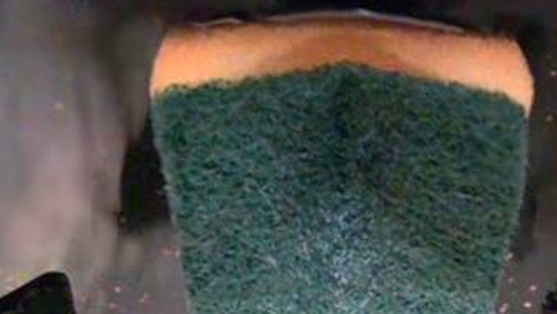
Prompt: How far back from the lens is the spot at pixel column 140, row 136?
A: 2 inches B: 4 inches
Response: B: 4 inches

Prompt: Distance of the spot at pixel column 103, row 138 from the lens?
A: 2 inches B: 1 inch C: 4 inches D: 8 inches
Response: C: 4 inches

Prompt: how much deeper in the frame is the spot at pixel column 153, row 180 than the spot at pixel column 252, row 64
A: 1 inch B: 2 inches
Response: A: 1 inch

